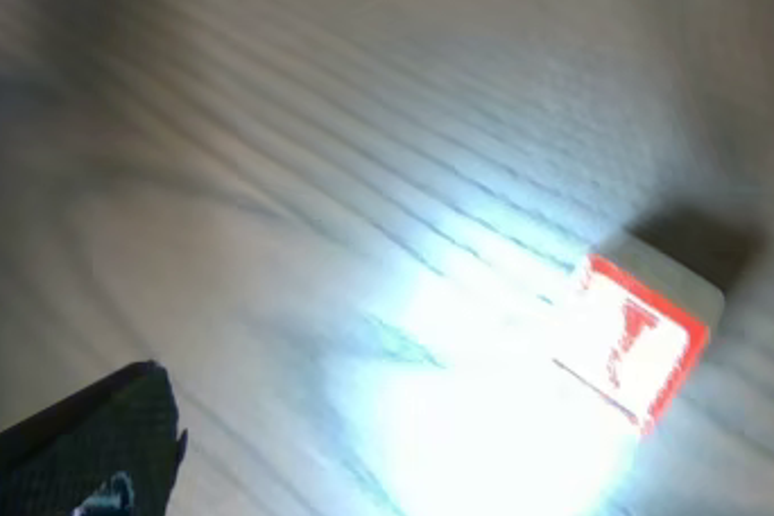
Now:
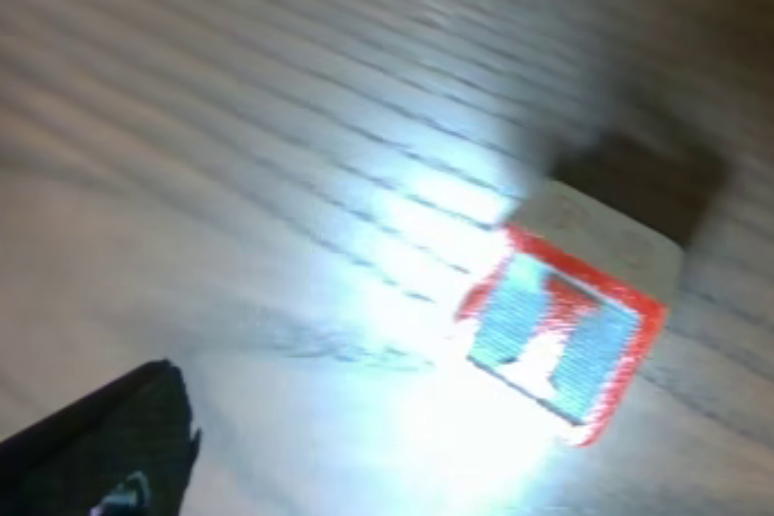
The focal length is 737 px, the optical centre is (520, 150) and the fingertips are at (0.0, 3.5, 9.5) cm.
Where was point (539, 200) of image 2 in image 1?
[614, 245]
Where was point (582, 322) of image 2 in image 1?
[643, 337]
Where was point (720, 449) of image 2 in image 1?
[745, 465]
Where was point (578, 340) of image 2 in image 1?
[639, 351]
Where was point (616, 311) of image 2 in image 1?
[670, 330]
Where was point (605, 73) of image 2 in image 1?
[674, 155]
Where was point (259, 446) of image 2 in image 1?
[363, 436]
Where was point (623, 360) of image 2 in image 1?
[673, 369]
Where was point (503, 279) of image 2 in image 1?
[581, 301]
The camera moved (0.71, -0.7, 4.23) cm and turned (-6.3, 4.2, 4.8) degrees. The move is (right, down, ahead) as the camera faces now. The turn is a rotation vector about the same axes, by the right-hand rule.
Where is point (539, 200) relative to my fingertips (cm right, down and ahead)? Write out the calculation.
Match in image 1: (614, 245)
Lens distortion: small
Corrected for the turn = (614, 245) rotated by (6.3, -4.2, -4.8) degrees = (563, 157)
Disparity in y = 157 - 200 = -43 px
Pixels from centre = 157 - 150 = 7 px
Depth = (focal length · move down - pixels from centre · move ahead) / disparity = (737 · (-0.7) - 7 · 4.23) / (-43) = (-515.9 - 29.61) / (-43) = -545.51 / (-43) = 12.7 cm
Right of the camera = (x - centre x) · depth / focal length = (539 - 520) · 12.7 / 737 = 0.3 cm
Down from the camera = (y - centre y) · depth / focal length = (200 - 150) · 12.7 / 737 = 0.9 cm
From the fingertips = (right, down, depth) - fingertips = (0.3, 0.9, 12.7) - (0.0, 3.5, 9.5) = (0.3, -2.6, 3.2) cm
Between the fingers? no
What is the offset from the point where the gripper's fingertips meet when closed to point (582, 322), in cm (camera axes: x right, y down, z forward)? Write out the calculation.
Match in image 1: (643, 337)
Lens distortion: small
Corrected for the turn = (643, 337) rotated by (6.3, -4.2, -4.8) degrees = (597, 243)
Disparity in y = 243 - 322 = -79 px
Pixels from centre = 243 - 150 = 93 px
Depth = (focal length · move down - pixels from centre · move ahead) / disparity = (737 · (-0.7) - 93 · 4.23) / (-79) = (-515.9 - 393.39) / (-79) = -909.29 / (-79) = 11.5 cm
Right of the camera = (x - centre x) · depth / focal length = (582 - 520) · 11.5 / 737 = 1.0 cm
Down from the camera = (y - centre y) · depth / focal length = (322 - 150) · 11.5 / 737 = 2.7 cm
From the fingertips = (right, down, depth) - fingertips = (1.0, 2.7, 11.5) - (0.0, 3.5, 9.5) = (1.0, -0.8, 2.0) cm
Between the fingers? no
